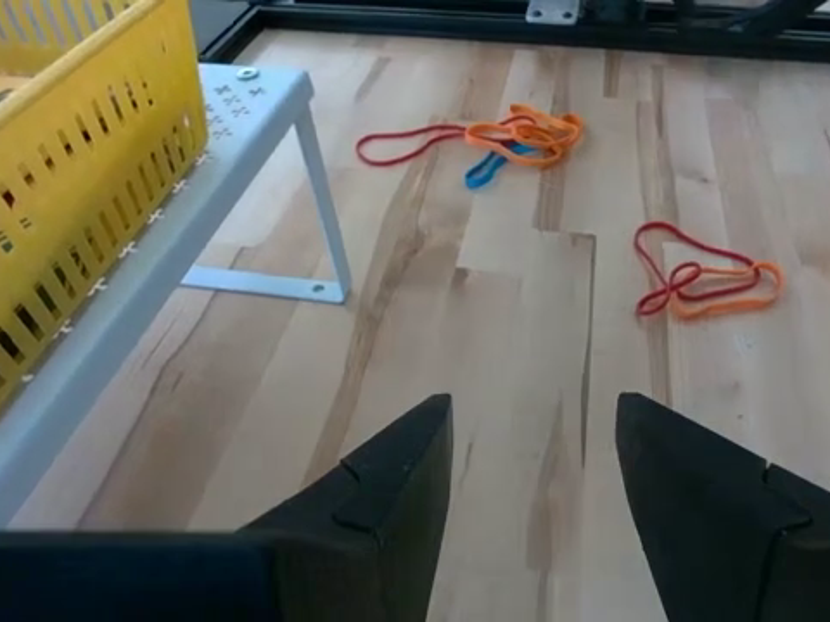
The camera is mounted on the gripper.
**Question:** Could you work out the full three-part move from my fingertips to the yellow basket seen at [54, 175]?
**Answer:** left: 0.113 m, up: 0.042 m, forward: 0.039 m

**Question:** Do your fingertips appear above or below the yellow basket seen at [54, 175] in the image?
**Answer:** below

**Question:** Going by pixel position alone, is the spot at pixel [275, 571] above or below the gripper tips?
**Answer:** below

